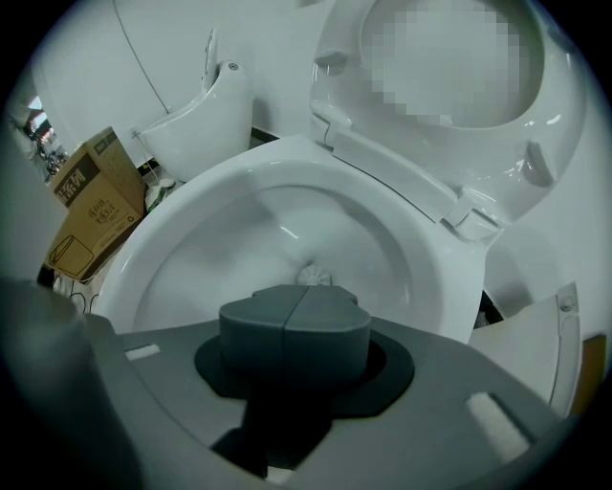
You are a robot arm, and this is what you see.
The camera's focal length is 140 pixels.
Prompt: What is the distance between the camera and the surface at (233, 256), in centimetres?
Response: 22.6 centimetres

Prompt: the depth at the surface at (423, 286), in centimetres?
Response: 12.8 centimetres

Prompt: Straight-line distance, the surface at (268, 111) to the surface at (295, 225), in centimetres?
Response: 98.7 centimetres

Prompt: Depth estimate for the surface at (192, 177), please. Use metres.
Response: 0.696 metres

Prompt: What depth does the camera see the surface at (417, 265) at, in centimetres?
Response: 14.3 centimetres

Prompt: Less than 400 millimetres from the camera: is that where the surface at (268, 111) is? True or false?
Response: false

